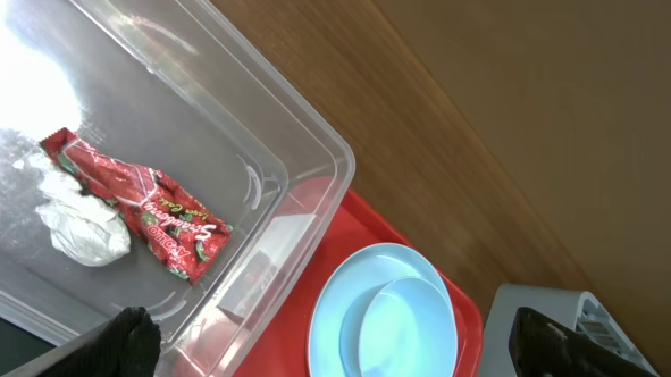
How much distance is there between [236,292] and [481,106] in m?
0.41

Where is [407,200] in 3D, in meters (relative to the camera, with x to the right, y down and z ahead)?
(0.084, 0.014, 0.432)

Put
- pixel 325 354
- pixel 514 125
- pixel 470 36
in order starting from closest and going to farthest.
pixel 325 354, pixel 470 36, pixel 514 125

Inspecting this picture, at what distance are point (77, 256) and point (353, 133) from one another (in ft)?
0.90

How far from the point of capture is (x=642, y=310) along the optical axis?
2.106 feet

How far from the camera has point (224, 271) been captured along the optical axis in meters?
0.29

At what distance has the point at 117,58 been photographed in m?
0.28

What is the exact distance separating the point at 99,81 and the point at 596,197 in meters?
0.61

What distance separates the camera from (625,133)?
1.433 ft

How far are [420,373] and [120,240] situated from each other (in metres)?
0.32

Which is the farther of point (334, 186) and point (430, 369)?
point (430, 369)

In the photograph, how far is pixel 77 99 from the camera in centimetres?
26.4

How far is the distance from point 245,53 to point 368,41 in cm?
24.7

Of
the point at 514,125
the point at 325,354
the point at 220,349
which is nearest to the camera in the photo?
the point at 220,349

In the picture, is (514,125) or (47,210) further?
(514,125)

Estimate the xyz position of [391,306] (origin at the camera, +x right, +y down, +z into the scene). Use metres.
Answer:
(0.058, 0.123, 0.382)

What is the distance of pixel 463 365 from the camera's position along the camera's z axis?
42.3cm

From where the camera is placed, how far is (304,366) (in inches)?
12.55

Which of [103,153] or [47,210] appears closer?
[47,210]

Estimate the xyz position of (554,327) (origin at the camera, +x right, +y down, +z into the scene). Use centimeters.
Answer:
(4.7, 3.0, 7.8)

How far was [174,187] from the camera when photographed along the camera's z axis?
0.28 metres

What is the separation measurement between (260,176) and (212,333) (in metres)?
0.14

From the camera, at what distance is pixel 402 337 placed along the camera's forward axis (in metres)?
0.38
